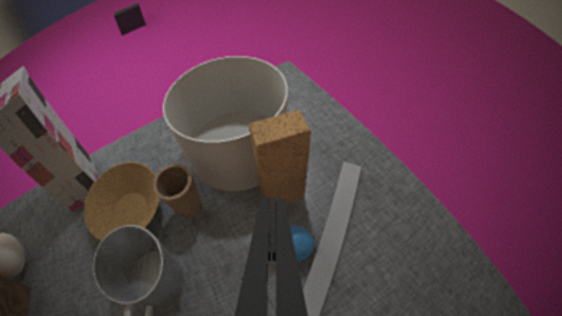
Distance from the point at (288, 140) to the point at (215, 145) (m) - 0.08 meters
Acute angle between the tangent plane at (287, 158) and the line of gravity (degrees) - 0°
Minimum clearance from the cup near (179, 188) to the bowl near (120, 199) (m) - 0.01 meters
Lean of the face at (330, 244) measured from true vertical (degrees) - 90°
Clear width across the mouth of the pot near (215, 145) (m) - 0.15 meters
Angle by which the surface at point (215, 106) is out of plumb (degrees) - 2°
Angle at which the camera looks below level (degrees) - 55°
